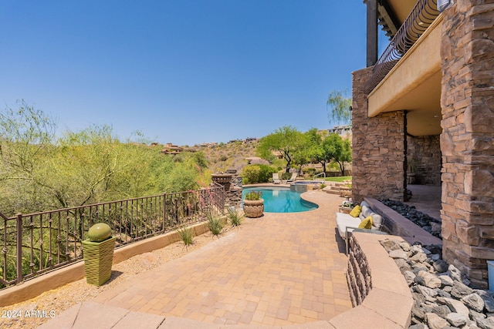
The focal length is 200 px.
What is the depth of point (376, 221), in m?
4.34
